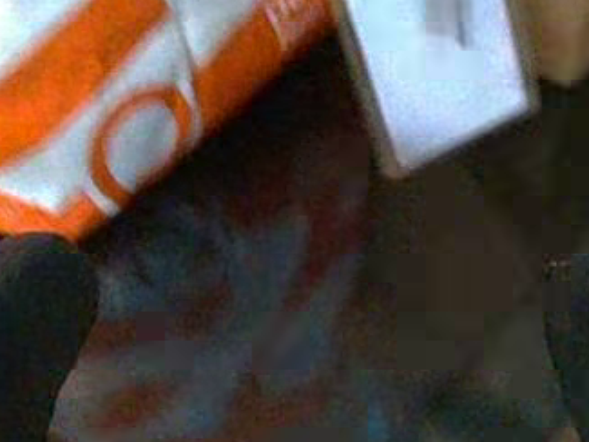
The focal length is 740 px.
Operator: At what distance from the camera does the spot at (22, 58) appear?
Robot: approx. 30.5 cm
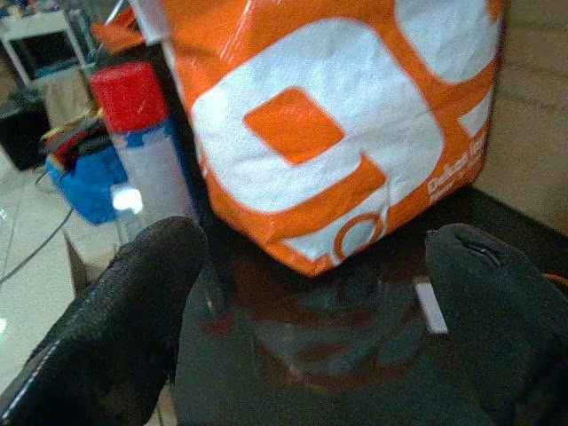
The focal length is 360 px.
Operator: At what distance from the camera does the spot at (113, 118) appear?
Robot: approx. 38.2 cm
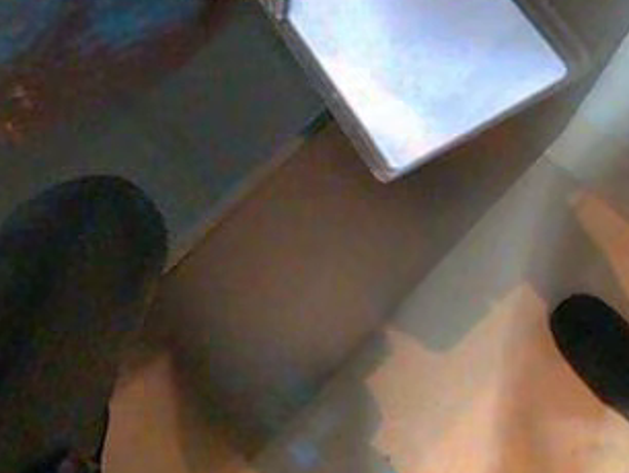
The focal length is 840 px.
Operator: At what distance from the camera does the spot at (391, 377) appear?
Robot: approx. 71.8 cm
